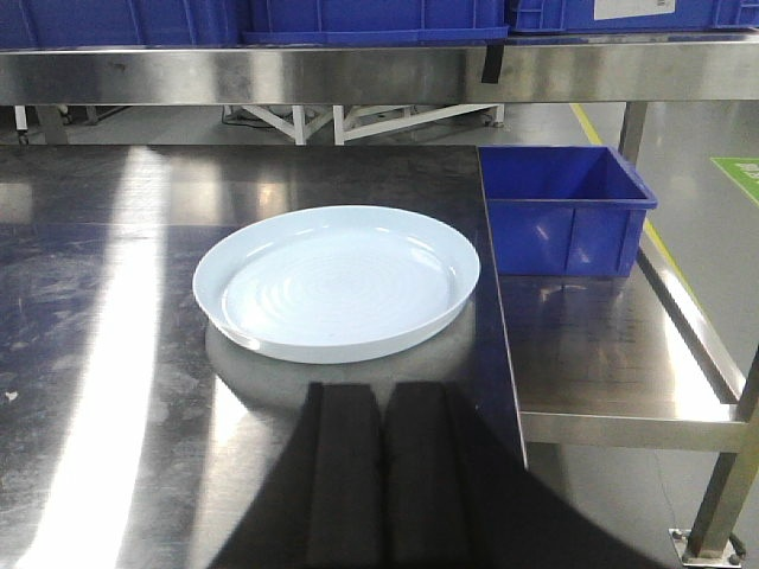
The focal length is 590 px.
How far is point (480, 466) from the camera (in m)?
0.086
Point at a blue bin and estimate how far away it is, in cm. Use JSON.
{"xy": [567, 206], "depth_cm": 106.2}
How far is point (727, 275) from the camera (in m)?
1.747
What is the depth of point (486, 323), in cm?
35.5
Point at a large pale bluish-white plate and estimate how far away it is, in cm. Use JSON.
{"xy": [340, 283], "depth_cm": 40.2}
